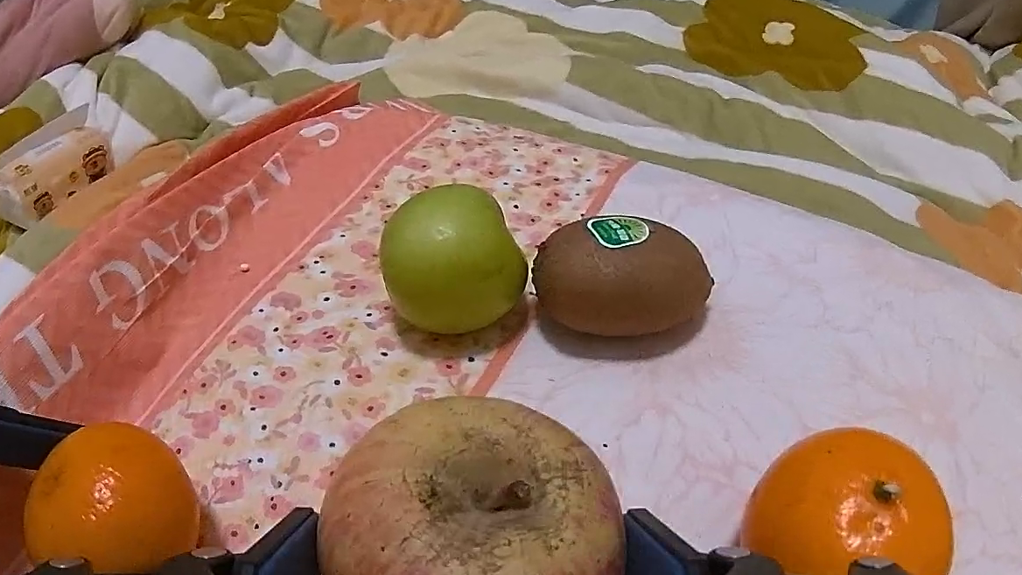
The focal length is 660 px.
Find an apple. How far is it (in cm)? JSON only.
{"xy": [472, 532], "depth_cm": 11.4}
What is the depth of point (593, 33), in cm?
79.0
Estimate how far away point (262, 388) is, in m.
0.234
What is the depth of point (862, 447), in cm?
14.2
